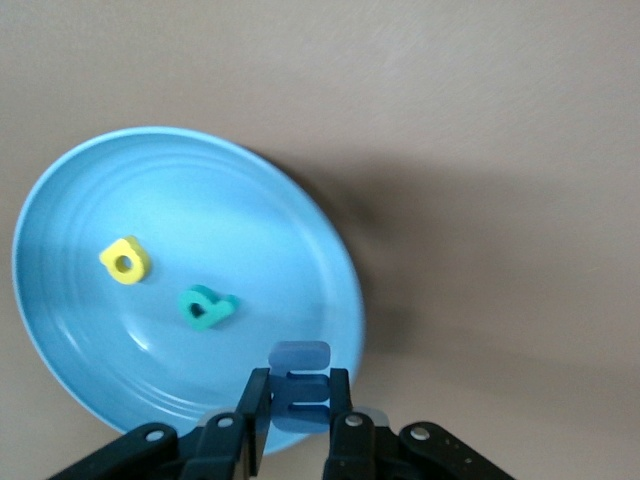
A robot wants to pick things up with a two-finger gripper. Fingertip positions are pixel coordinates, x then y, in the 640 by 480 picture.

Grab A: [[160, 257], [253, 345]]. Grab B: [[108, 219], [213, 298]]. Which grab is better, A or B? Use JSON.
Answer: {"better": "A", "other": "finger_hits_object"}

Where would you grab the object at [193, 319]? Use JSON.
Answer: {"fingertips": [[183, 268], [230, 332]]}

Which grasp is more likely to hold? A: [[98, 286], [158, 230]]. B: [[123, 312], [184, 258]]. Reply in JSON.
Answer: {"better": "A", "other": "slips"}

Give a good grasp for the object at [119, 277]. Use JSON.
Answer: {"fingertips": [[105, 225], [151, 295]]}

